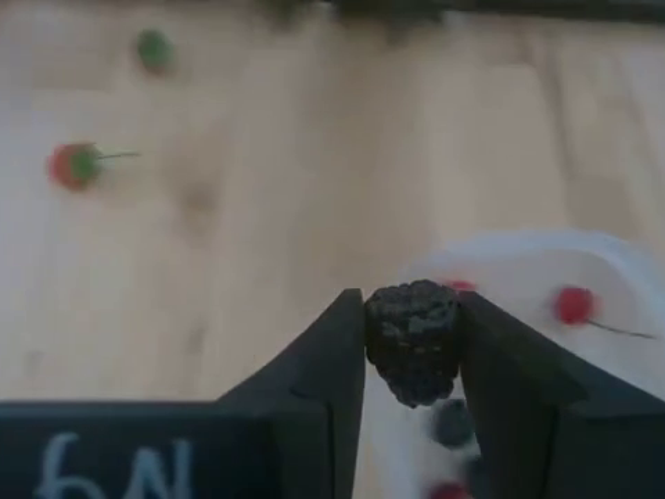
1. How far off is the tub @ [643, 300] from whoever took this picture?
~257 mm
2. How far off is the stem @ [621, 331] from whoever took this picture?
~254 mm
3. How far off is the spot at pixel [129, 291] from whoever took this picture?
~270 mm
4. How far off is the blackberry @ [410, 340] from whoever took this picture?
~93 mm
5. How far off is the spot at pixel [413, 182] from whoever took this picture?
~301 mm
